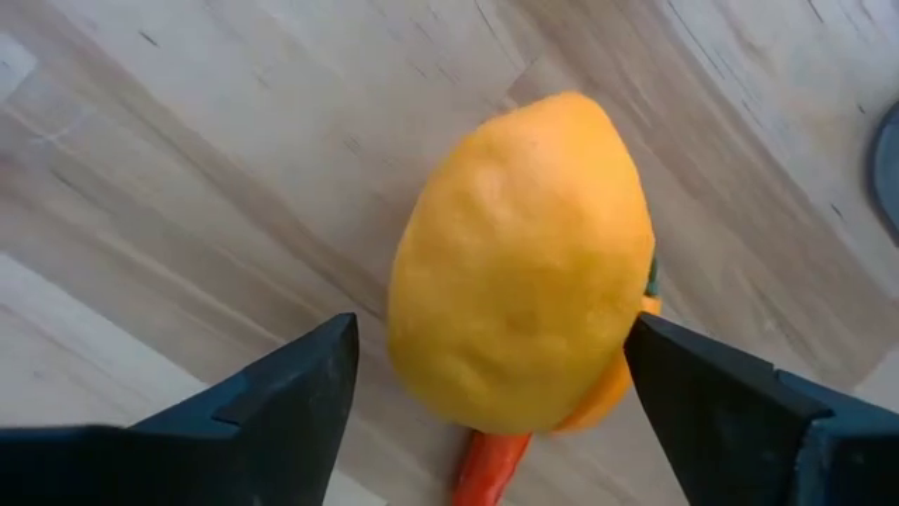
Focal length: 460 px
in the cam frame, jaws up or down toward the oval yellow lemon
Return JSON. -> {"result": "up"}
